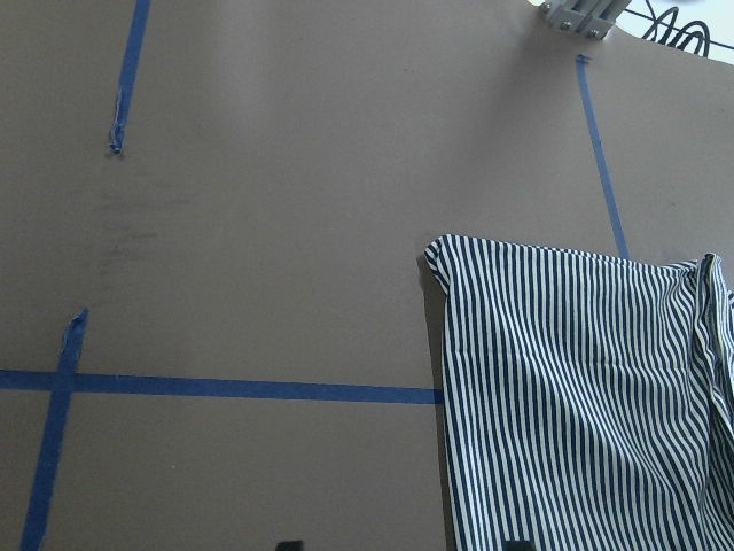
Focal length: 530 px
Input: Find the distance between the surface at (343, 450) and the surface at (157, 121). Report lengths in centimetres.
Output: Straight line: 25.0 cm.
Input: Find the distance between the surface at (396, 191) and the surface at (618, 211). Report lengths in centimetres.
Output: Straight line: 20.6 cm.
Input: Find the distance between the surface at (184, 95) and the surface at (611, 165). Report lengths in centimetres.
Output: Straight line: 36.7 cm.
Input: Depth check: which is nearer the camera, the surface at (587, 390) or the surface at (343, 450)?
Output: The closer one is the surface at (343, 450).
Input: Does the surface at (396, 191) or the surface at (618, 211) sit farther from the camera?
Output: the surface at (618, 211)
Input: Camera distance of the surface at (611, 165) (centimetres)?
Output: Somewhere near 48.2 cm.
